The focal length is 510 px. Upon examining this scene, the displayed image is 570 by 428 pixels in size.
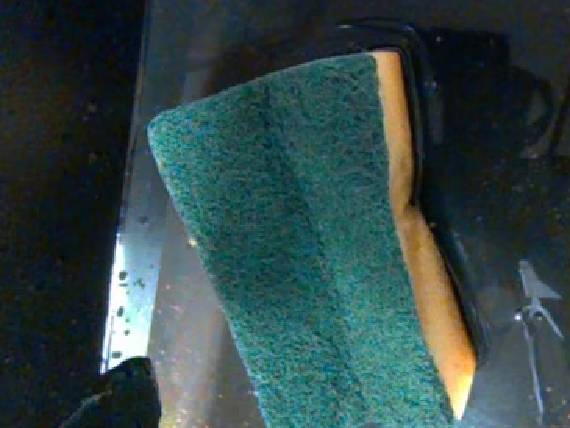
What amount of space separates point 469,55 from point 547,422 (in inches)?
4.23

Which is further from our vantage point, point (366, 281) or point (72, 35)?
point (72, 35)

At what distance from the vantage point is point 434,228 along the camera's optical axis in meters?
0.135

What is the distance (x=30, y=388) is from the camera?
14.6 centimetres

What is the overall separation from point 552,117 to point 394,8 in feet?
0.159

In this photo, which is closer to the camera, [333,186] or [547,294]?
[333,186]

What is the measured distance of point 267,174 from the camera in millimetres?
111

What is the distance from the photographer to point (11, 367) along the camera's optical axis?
0.138m

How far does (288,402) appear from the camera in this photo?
12.3 centimetres

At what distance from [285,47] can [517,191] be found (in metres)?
0.072

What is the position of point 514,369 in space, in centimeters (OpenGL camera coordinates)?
(6.6, -4.5, -13.8)

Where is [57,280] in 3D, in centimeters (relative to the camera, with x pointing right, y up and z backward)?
(-5.9, -1.8, -14.6)

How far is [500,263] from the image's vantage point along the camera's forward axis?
0.432 feet

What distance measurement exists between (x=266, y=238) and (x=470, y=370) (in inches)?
2.61

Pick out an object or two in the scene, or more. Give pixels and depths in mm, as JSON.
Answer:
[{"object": "sponge", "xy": [309, 255], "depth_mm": 112}]

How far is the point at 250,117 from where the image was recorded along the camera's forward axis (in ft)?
0.360

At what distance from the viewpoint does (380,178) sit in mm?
102
